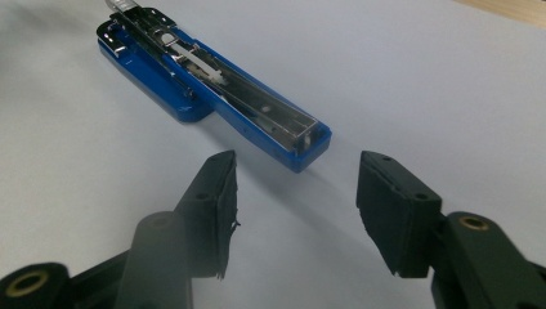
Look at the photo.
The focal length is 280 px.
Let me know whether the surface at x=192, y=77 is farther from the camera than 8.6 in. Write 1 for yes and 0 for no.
0
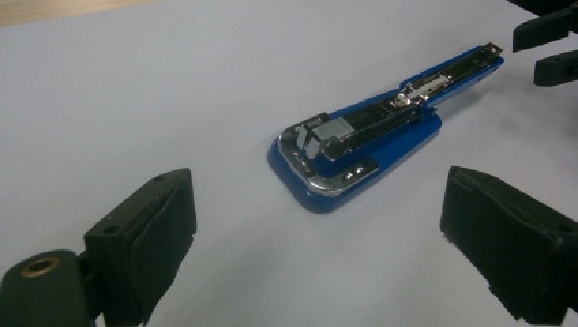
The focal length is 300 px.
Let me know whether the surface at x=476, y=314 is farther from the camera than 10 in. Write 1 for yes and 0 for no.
0
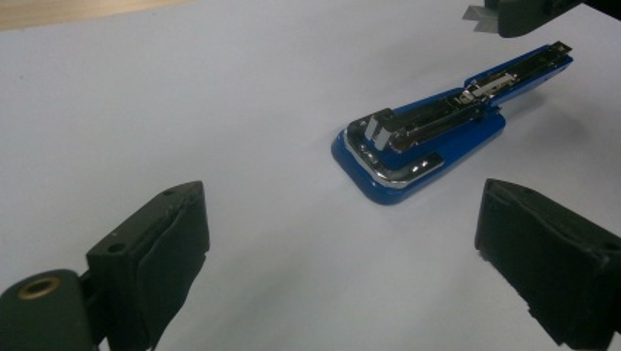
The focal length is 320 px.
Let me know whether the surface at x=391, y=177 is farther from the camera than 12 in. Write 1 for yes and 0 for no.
0
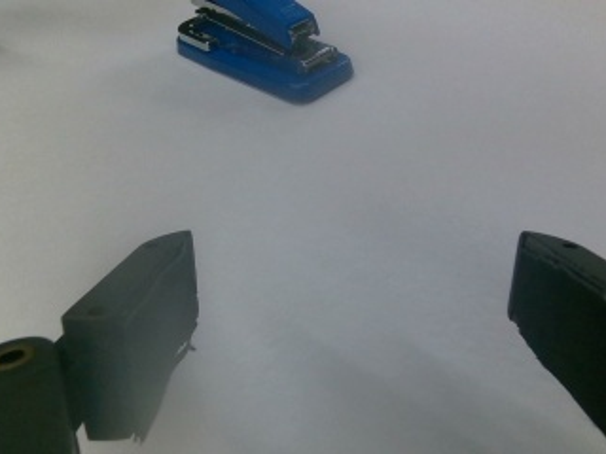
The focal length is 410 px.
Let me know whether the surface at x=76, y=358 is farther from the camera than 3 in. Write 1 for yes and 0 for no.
0
